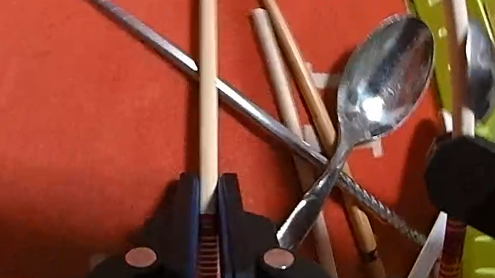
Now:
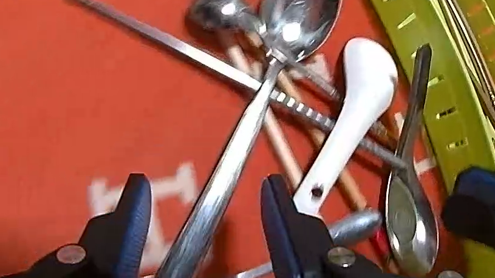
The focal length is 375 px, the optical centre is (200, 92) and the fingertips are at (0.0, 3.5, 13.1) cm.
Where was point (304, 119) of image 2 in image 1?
[351, 198]
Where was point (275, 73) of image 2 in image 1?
[345, 154]
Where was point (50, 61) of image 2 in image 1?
[56, 88]
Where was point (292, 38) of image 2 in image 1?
[375, 117]
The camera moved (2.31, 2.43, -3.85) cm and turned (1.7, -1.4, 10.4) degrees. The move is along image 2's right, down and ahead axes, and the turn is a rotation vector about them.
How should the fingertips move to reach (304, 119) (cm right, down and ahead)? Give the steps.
In image 1: (351, 198)
Lens distortion: too large to triangulate
Depth by eye ~ 17.9 cm
Right of the camera ~ 5.1 cm
Down from the camera ~ 1.4 cm
From the fingertips = (right, down, depth) - fingertips = (5.1, 1.4, 17.9) - (0.0, 3.5, 13.1) = (5.1, -2.1, 4.8) cm
Is that point where the fingertips would close? no
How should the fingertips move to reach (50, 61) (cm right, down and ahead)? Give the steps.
In image 1: (56, 88)
Lens distortion: small
With the camera's turn undone = (56, 88) rotated by (-1.7, 1.4, -10.4) degrees = (69, 124)
Parallax in y = 124 - 61 = 63 px
Pixels from centre = 124 - 92 = 32 px
Depth = (focal length * move down - pixels from centre * move ahead) / parallax = (375 * 2.43 - 32 * (-3.85)) / 63 = (911.25 - (-123.2)) / 63 = 1034.45 / 63 = 16.4 cm
Right of the camera ~ -6.9 cm
Down from the camera ~ -1.4 cm
From the fingertips = (right, down, depth) - fingertips = (-6.9, -1.4, 16.4) - (0.0, 3.5, 13.1) = (-6.9, -4.9, 3.3) cm
Is that point where the fingertips would close? no
